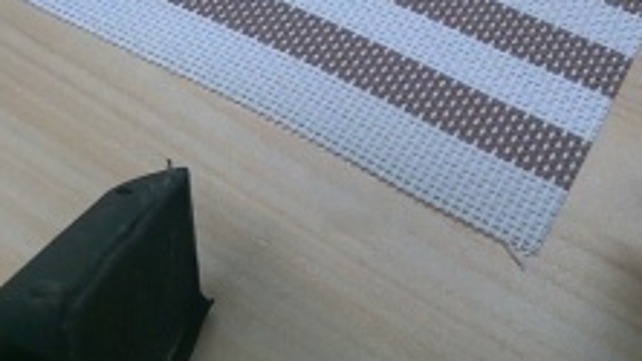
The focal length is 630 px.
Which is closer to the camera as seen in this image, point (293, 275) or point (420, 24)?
point (293, 275)

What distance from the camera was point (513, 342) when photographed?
0.321 ft

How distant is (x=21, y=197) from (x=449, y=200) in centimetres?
7.7

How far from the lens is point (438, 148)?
0.376 ft

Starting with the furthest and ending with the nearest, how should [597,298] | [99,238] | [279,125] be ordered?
[279,125], [597,298], [99,238]

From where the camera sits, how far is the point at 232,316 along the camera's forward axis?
0.10m

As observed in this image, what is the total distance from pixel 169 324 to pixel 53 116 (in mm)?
61

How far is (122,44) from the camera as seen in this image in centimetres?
13.3

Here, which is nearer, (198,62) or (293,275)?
(293,275)

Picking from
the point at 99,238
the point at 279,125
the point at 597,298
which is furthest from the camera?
the point at 279,125

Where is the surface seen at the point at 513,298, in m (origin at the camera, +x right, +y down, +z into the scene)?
(0.032, 0.019, 0.101)

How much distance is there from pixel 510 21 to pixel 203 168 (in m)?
0.07

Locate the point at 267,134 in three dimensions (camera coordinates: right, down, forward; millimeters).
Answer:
(-10, -9, 120)

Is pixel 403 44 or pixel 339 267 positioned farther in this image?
pixel 403 44

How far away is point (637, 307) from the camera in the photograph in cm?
9.8

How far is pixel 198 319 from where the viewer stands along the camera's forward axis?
103mm

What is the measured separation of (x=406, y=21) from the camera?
0.423 feet

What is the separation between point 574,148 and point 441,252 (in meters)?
0.03

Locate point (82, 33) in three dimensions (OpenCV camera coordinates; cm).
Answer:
(-5.0, -3.1, 13.5)

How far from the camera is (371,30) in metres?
0.13

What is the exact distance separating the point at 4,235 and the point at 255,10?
65 mm

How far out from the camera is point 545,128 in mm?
115
